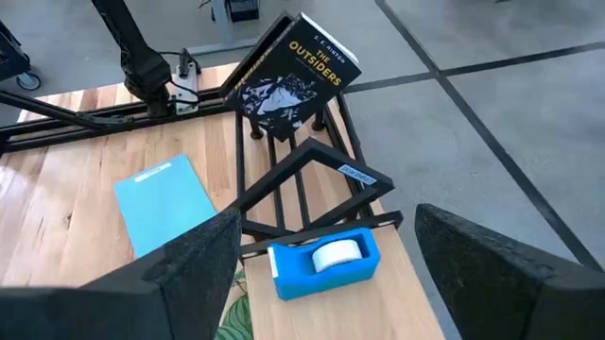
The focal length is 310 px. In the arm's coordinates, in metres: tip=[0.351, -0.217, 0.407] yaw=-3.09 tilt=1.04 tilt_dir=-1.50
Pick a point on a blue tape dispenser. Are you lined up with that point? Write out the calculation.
Blue tape dispenser: at (321, 260)
Where the gripper would land if lowered straight down: below the image
Offset right in the image ≈ 0.003 m
Offset up in the image ≈ 0.078 m
Image right, in the arm's axes = (cos(yaw), sin(yaw)) = (cos(-3.09), sin(-3.09)) = (-0.999, -0.052)
Image up, in the arm's axes = (-sin(yaw), cos(yaw)) = (0.052, -0.999)
Move = offset right * image right + offset up * image up = 0.003 * (-0.999, -0.052) + 0.078 * (0.052, -0.999) = (0.001, -0.078) m
Target = tip + move = (0.351, -0.217) + (0.001, -0.078) = (0.352, -0.295) m
Distance to move = sqrt(0.001^2 + (-0.078)^2) = 0.078 m
Lined up (within 0.02 m)? 0.078 >= 0.02, so no
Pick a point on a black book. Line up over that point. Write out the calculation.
Black book: at (288, 70)
Where the gripper would land if lowered straight down: below the image
Offset right in the image ≈ -0.040 m
Offset up in the image ≈ 0.397 m
Image right, in the arm's axes = (cos(yaw), sin(yaw)) = (cos(-3.09), sin(-3.09)) = (-0.999, -0.052)
Image up, in the arm's axes = (-sin(yaw), cos(yaw)) = (0.052, -0.999)
Move = offset right * image right + offset up * image up = -0.040 * (-0.999, -0.052) + 0.397 * (0.052, -0.999) = (0.061, -0.395) m
Target = tip + move = (0.351, -0.217) + (0.061, -0.395) = (0.412, -0.612) m
Distance to move = sqrt(0.061^2 + (-0.395)^2) = 0.400 m
Lined up to begin with (within 0.02 m)? 0.400 >= 0.02, so no
